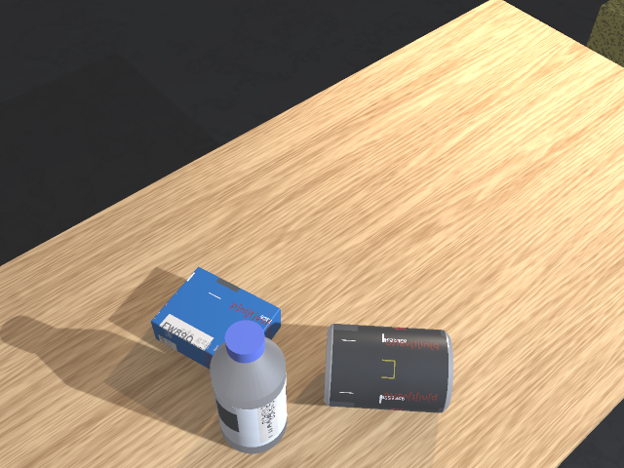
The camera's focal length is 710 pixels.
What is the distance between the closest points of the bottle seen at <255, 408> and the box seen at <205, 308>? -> approximately 1 cm
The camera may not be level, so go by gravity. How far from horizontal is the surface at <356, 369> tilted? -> approximately 34°
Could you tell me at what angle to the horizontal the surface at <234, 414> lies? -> approximately 90°
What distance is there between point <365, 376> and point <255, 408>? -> approximately 10 cm
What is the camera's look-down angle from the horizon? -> approximately 50°
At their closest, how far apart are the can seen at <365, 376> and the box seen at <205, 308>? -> approximately 5 cm
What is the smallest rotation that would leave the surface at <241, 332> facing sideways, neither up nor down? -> approximately 90°
